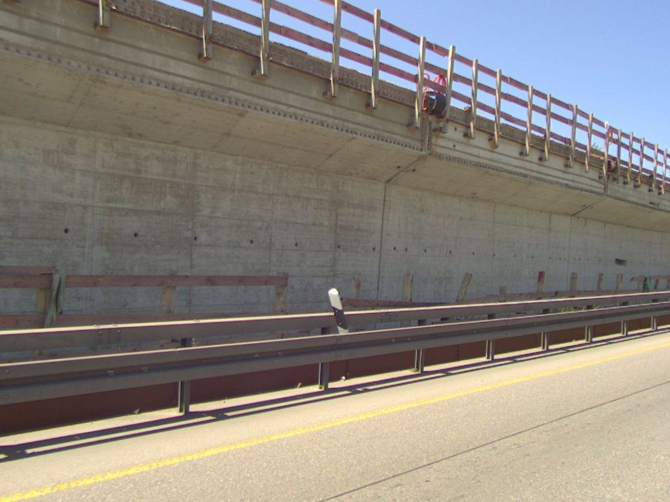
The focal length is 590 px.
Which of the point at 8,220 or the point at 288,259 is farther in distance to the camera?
the point at 288,259

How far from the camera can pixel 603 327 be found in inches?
597

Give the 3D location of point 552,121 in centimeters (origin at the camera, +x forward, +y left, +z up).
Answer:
(1667, -579, 335)

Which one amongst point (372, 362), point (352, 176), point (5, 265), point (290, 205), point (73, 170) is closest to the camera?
point (5, 265)

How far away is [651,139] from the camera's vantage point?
74.0 feet

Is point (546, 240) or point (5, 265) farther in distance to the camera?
point (546, 240)

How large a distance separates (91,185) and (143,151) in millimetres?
1028

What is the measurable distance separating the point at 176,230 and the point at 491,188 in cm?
942

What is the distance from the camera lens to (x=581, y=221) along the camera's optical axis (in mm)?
21214

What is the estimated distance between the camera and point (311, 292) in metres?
11.9

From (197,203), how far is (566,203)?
13598mm

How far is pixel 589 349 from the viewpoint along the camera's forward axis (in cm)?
1164

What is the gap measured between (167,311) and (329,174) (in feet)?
17.6

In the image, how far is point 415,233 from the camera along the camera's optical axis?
14.4 metres

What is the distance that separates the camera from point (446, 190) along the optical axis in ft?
50.2

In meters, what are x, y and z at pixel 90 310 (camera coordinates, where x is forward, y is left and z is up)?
(8.59, 3.67, -0.85)

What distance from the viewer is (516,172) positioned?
15790mm

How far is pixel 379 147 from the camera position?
12.1 m

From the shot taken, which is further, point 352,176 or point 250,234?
point 352,176

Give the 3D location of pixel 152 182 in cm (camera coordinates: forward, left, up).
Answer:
(934, 293, 107)

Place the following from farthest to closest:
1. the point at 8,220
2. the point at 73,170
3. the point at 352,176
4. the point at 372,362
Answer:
the point at 352,176, the point at 372,362, the point at 73,170, the point at 8,220

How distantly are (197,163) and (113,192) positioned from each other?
1.63m

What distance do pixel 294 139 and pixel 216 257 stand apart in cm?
247
